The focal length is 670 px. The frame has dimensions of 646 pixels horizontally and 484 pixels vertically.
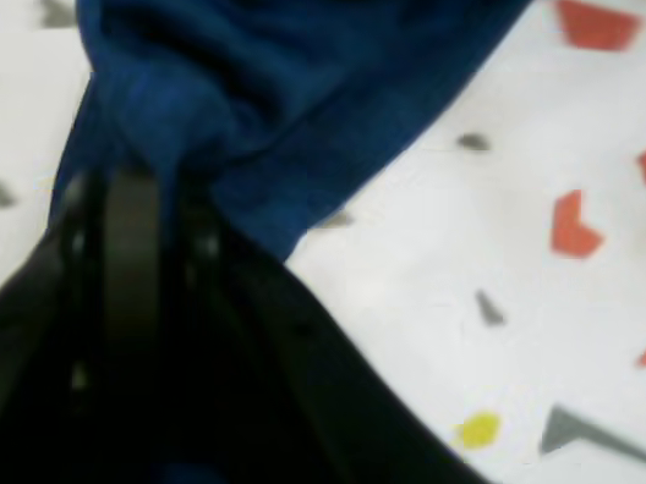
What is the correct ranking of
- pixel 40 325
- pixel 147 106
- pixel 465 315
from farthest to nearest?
1. pixel 465 315
2. pixel 147 106
3. pixel 40 325

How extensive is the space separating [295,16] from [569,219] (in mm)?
64

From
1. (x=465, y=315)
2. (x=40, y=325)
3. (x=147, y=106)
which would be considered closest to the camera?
(x=40, y=325)

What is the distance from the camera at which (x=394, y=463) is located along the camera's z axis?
0.066m

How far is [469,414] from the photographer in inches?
5.49

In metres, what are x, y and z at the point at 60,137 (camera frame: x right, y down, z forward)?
(-0.051, -0.021, 0.125)

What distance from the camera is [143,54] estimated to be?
113 mm

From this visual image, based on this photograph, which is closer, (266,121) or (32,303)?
(32,303)

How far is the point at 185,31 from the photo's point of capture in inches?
4.47

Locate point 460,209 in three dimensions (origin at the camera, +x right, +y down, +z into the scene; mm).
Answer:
(24, -6, 137)

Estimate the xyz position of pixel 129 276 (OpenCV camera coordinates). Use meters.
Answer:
(-0.027, 0.005, 0.090)

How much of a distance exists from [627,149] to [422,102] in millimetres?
40

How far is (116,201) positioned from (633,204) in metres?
0.097

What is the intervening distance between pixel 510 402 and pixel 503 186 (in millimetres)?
41

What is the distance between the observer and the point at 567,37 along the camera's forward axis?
13.9cm

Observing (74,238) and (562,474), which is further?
(562,474)

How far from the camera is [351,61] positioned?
12.2cm

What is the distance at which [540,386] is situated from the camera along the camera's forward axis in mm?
141

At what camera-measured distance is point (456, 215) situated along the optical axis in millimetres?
137

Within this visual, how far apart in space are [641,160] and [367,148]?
0.170ft

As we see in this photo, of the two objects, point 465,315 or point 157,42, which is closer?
point 157,42

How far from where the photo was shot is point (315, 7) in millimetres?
121

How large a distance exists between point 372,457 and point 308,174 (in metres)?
0.065
